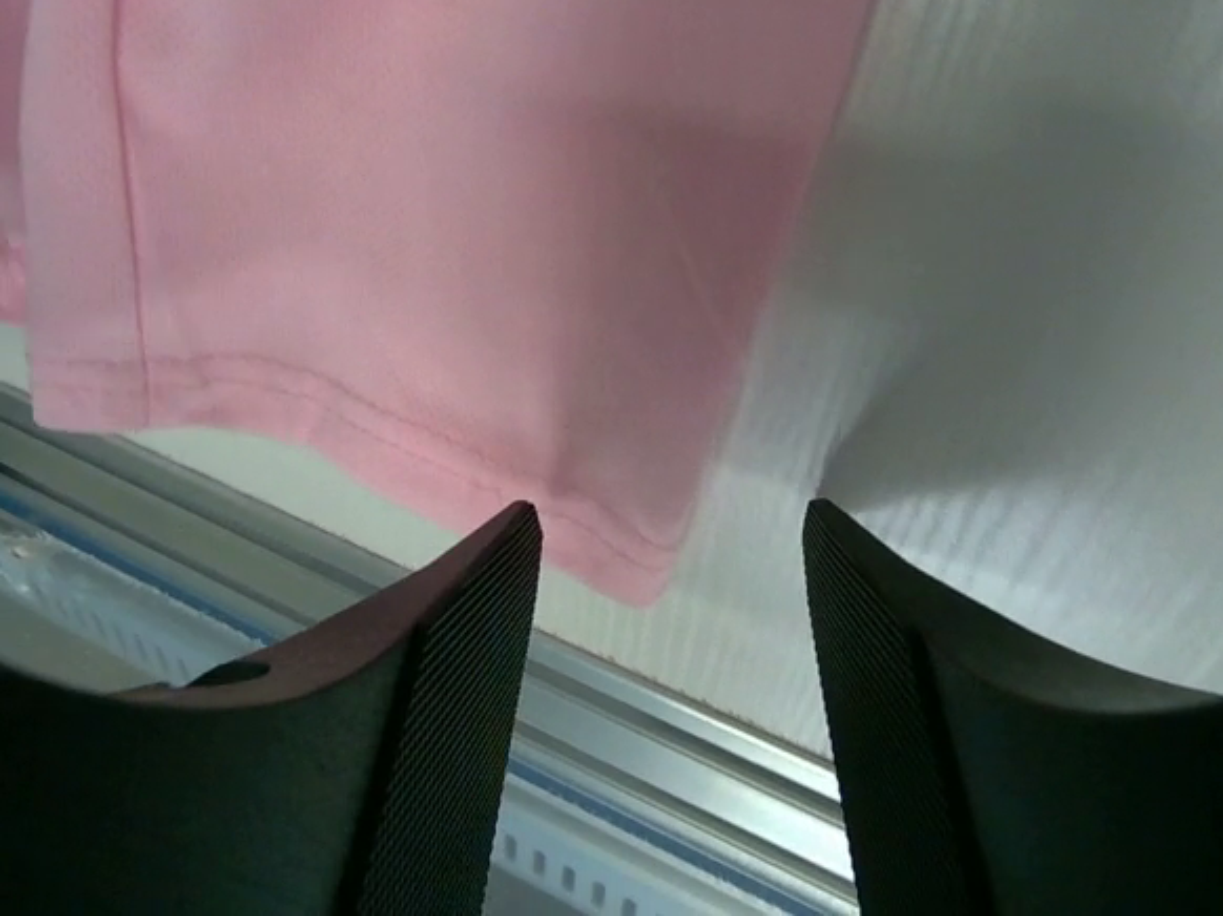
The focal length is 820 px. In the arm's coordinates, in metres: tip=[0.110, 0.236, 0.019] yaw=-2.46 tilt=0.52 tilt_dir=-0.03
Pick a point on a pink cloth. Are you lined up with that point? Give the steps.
Pink cloth: at (417, 192)
Spot straight below the gripper: (692, 484)
Error right in the picture ≈ -0.051 m
Error up in the picture ≈ 0.053 m
Picture right, in the arm's axes = (cos(yaw), sin(yaw)) = (cos(-2.46), sin(-2.46)) = (-0.777, -0.630)
Picture up, in the arm's axes = (-sin(yaw), cos(yaw)) = (0.630, -0.777)
Move = error right × picture right + error up × picture up = -0.051 × (-0.777, -0.630) + 0.053 × (0.630, -0.777) = (0.073, -0.009) m
Target = tip + move = (0.110, 0.236) + (0.073, -0.009) = (0.183, 0.227) m
Length of the move = √(0.073² + (-0.009)²) = 0.074 m
Lined up (within 0.02 m)? 0.074 ≥ 0.02, so no
